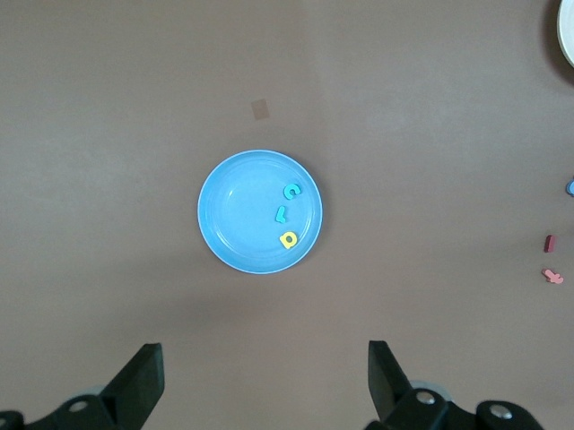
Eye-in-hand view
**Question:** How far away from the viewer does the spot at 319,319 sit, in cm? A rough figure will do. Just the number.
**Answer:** 59

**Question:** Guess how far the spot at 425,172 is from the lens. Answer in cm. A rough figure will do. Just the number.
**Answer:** 56

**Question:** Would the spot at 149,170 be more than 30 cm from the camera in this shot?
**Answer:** Yes

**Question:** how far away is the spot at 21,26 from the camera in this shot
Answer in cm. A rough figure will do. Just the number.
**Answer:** 54

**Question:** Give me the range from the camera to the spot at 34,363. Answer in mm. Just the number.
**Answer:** 617

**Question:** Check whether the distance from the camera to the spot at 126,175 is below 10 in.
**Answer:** No

